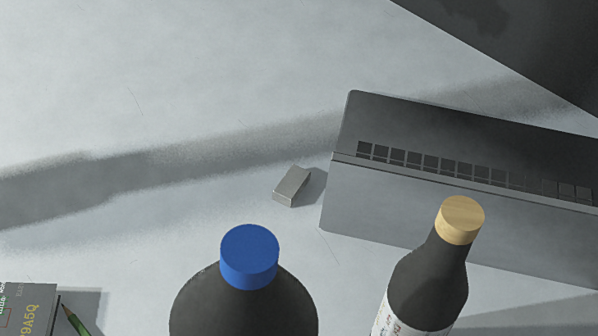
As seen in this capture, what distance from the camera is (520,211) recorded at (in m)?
0.580

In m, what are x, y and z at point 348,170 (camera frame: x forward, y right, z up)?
(0.578, 0.039, -0.002)

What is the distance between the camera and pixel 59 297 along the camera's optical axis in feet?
2.211

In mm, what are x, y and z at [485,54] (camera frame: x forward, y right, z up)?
(959, 247, 150)

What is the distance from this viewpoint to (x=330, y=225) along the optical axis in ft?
2.397

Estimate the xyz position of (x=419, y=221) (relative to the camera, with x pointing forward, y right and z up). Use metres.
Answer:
(0.658, 0.110, -0.049)

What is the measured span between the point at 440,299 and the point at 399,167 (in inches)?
4.17

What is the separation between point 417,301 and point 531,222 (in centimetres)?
13.1

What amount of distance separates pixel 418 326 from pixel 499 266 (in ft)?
0.695

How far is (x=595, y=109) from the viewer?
89.6cm

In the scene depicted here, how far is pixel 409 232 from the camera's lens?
694 millimetres

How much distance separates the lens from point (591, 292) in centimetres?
73.6

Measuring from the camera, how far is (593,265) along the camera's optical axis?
666mm

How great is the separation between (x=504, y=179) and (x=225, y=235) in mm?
514

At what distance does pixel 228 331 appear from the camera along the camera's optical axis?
379 mm

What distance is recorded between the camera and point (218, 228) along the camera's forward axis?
0.742 m
